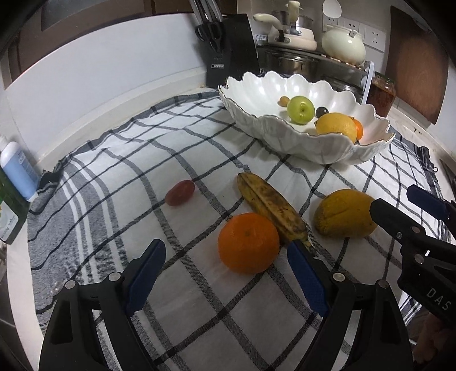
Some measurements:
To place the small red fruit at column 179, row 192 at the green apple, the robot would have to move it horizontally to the right in the image.
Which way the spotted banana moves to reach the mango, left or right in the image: right.
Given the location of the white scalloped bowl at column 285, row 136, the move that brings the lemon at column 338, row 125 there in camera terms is 9cm left, 3cm down and 2cm back.
